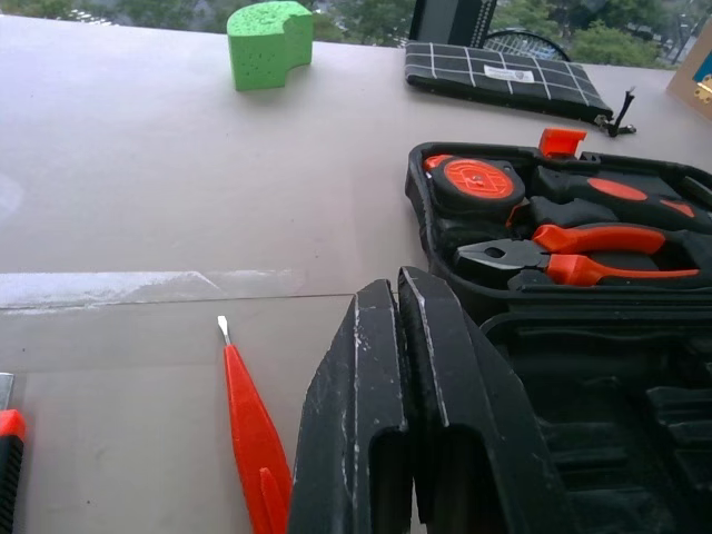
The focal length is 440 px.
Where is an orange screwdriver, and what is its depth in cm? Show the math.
Pixel: (260, 458)
Edges: (231, 429), (270, 420)
Apparent size = √((270 − 231)² + (429 − 420)²) = 40 px
Physical size ≈ 1.5 cm
Depth = focal length × physical size / apparent size = 440 × 1.5 / 40 = 16.5 cm
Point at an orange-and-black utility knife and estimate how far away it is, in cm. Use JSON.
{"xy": [11, 417], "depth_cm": 16.0}
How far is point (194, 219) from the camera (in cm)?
26.1
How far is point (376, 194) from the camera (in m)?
0.295
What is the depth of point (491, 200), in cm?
24.7
